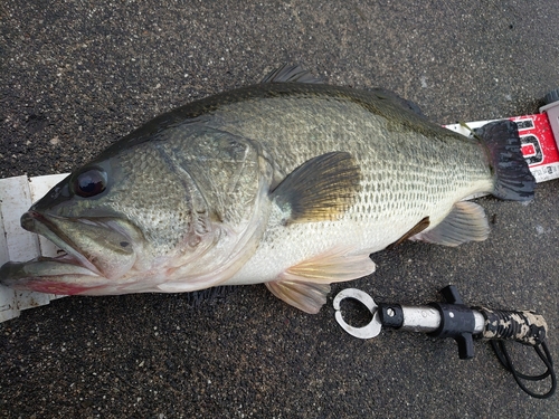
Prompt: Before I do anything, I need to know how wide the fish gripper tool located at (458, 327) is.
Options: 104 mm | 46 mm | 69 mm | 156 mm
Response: 69 mm

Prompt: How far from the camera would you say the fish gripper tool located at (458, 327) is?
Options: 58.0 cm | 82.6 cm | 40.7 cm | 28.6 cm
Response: 58.0 cm

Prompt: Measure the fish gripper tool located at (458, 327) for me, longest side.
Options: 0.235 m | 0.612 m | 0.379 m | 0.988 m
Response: 0.235 m

